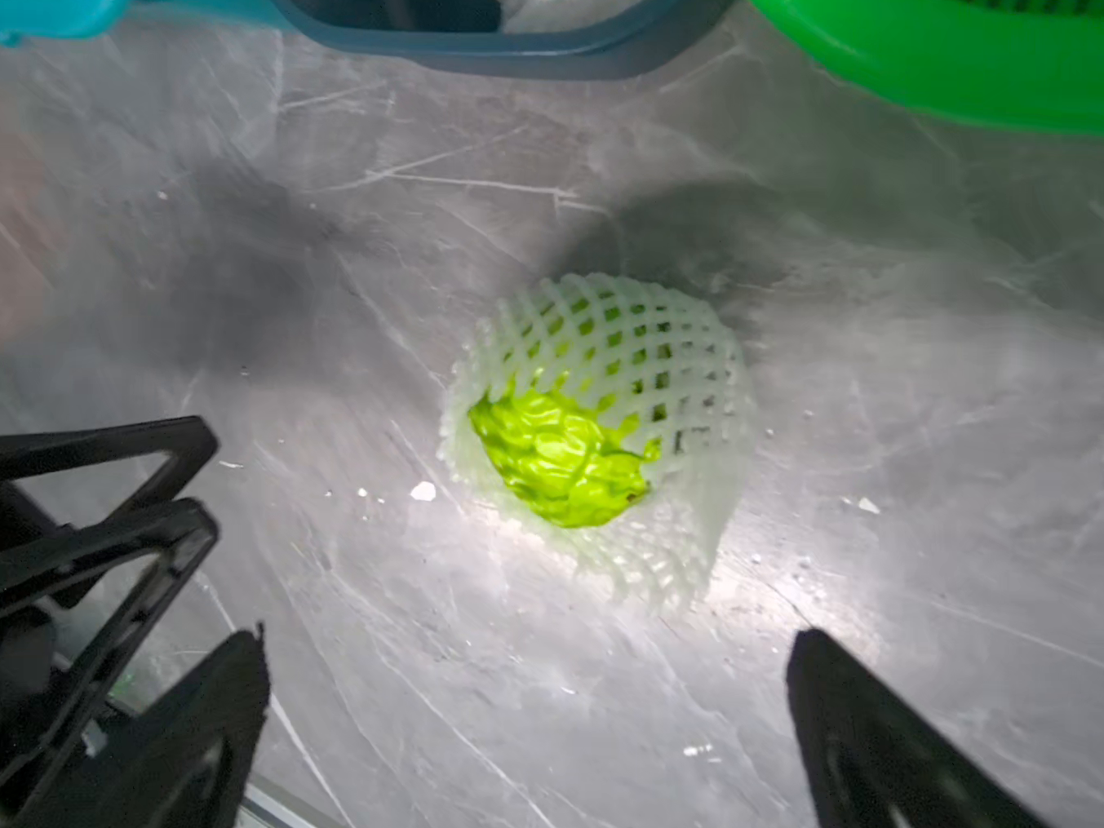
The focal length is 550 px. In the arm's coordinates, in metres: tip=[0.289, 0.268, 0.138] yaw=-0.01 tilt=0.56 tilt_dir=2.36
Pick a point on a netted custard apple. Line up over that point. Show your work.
Netted custard apple: pixel (559, 466)
Spot straight below the gripper: (612, 522)
Gap right in the image ≈ -0.013 m
Gap up in the image ≈ 0.016 m
Image right, in the arm's axes = (cos(yaw), sin(yaw)) = (cos(-0.01), sin(-0.01)) = (1.000, -0.010)
Image up, in the arm's axes = (-sin(yaw), cos(yaw)) = (0.010, 1.000)
Move = gap right * image right + gap up * image up = -0.013 * (1.000, -0.010) + 0.016 * (0.010, 1.000) = (-0.013, 0.016) m
Goal = tip + move = (0.289, 0.268) + (-0.013, 0.016) = (0.276, 0.284) m
Length of the move = sqrt((-0.013)^2 + 0.016^2) = 0.021 m
Lined up before the move (within 0.02 m)? 0.021 >= 0.02, so no
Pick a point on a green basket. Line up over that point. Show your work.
Green basket: pixel (975, 66)
Spot straight below the gripper: (612, 522)
Gap right in the image ≈ 0.066 m
Gap up in the image ≈ 0.095 m
Image right, in the arm's axes = (cos(yaw), sin(yaw)) = (cos(-0.01), sin(-0.01)) = (1.000, -0.010)
Image up, in the arm's axes = (-sin(yaw), cos(yaw)) = (0.010, 1.000)
Move = gap right * image right + gap up * image up = 0.066 * (1.000, -0.010) + 0.095 * (0.010, 1.000) = (0.067, 0.094) m
Goal = tip + move = (0.289, 0.268) + (0.067, 0.094) = (0.356, 0.362) m
Length of the move = sqrt(0.067^2 + 0.094^2) = 0.115 m
Lined up before the move (within 0.02 m)? 0.115 >= 0.02, so no
